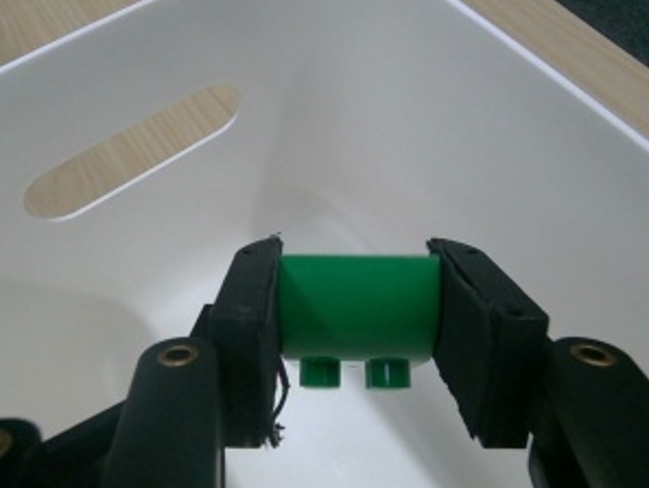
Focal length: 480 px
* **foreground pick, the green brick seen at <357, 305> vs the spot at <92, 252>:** the green brick seen at <357, 305>
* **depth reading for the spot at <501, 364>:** 7.2 cm
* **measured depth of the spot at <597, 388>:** 6.1 cm
